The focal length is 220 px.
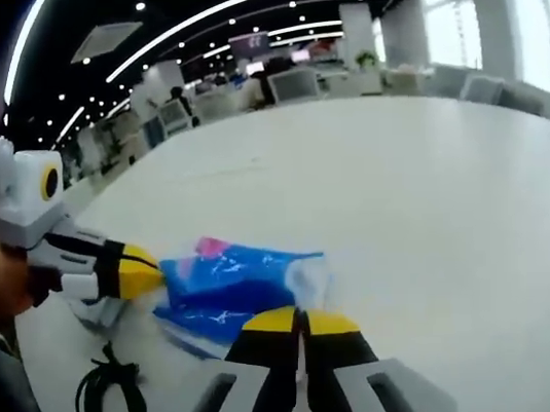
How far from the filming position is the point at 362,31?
3.648 m

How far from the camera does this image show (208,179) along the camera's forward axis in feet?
1.298

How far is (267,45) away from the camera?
2.581m

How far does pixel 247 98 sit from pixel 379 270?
2467 mm

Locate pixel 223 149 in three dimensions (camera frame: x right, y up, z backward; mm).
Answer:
(-133, 144, -535)

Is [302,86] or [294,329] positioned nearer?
[294,329]

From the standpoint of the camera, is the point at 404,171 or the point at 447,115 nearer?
the point at 404,171

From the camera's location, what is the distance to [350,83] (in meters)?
2.358

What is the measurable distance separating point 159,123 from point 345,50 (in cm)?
441.7

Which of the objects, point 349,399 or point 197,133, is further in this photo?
point 197,133

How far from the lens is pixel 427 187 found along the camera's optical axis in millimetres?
216

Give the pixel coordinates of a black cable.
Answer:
[108, 395]

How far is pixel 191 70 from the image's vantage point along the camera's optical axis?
2.782 meters

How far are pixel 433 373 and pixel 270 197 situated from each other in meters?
0.255

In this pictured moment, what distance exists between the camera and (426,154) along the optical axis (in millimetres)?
278

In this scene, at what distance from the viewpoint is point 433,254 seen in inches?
5.73

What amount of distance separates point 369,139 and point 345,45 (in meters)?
5.407

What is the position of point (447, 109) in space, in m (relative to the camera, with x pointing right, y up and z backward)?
(0.541, 0.323, -0.487)
